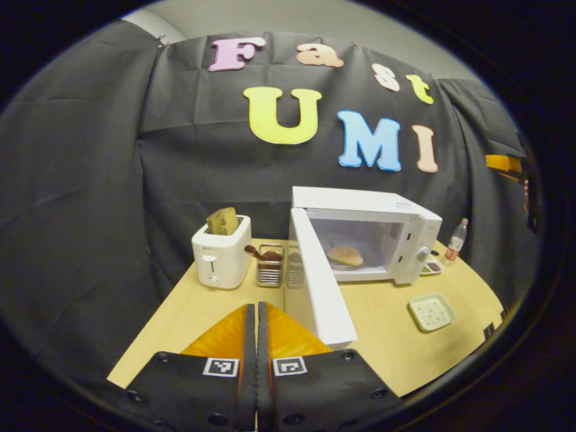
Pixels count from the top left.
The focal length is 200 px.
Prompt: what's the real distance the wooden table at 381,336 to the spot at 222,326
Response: 45.8 centimeters.

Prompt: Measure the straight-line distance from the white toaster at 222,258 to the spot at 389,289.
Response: 54.3 centimeters.

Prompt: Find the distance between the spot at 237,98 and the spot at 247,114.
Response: 11.0 centimeters.

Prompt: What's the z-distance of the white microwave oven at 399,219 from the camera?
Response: 46.8 centimeters.

